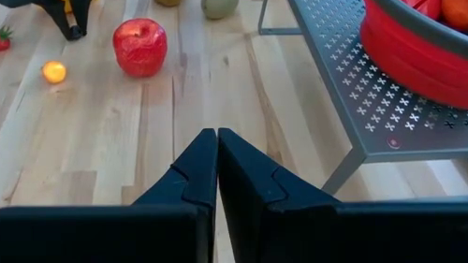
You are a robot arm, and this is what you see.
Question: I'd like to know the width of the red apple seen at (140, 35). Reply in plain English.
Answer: Best guess: 7.0 cm.

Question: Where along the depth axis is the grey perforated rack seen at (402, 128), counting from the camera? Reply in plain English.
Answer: The depth is 23.1 cm.

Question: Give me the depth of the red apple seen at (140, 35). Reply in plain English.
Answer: About 40.8 cm.

